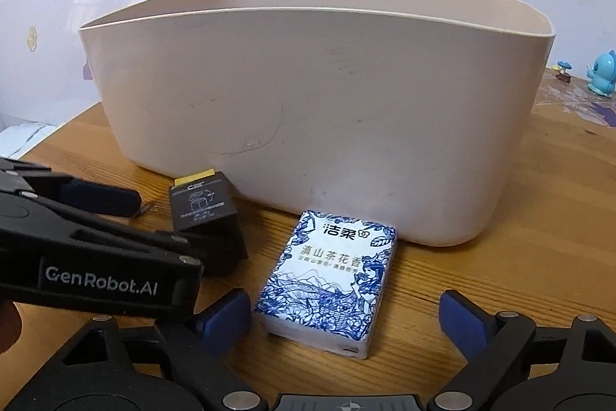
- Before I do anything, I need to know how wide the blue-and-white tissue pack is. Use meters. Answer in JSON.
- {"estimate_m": 0.047}
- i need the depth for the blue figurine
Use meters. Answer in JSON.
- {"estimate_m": 0.402}
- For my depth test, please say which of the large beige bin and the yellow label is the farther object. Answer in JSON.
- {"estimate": "yellow label"}
